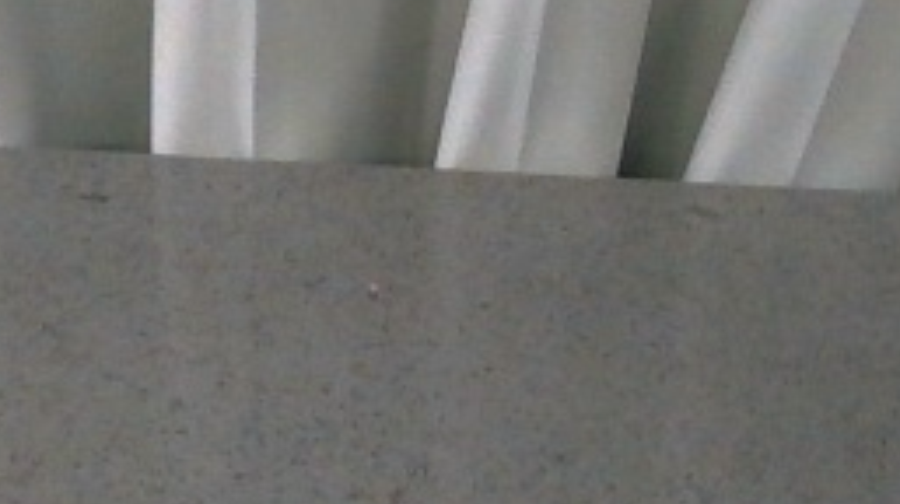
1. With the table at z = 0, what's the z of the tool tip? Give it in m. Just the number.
0.278
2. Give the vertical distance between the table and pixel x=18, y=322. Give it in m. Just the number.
0.000
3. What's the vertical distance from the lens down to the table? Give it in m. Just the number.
0.350
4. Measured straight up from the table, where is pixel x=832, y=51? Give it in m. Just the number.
0.076
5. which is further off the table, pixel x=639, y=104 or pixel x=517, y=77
pixel x=517, y=77
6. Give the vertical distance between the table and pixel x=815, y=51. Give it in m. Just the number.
0.076
